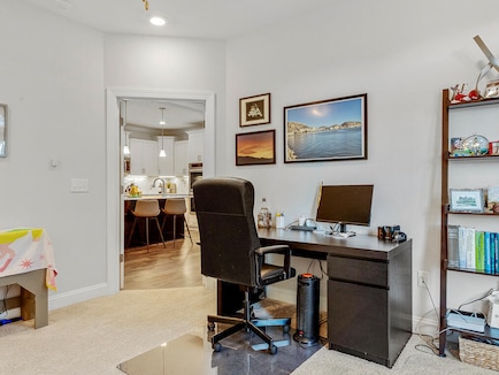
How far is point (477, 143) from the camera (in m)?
2.148
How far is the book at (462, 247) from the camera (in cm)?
217.8
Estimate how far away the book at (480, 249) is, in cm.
212.5
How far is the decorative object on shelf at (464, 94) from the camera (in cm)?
221.3
